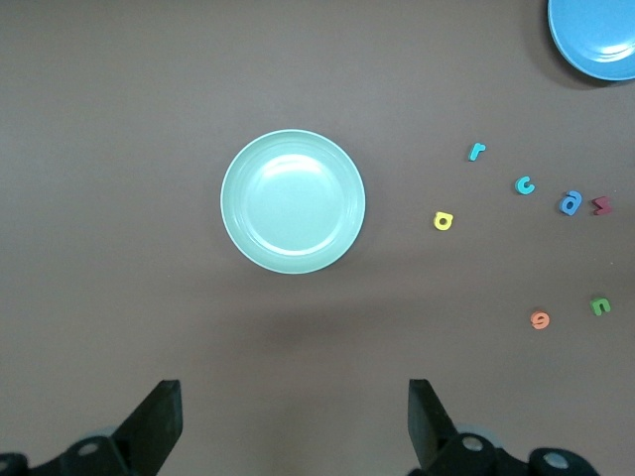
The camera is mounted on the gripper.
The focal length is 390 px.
Question: The green plate: how wide?
1. 19.7 centimeters
2. 9.2 centimeters
3. 13.5 centimeters
Answer: 1

Question: Guess how far the green plate is from the lens.
1. 17.6 centimeters
2. 31.0 centimeters
3. 54.4 centimeters
Answer: 3

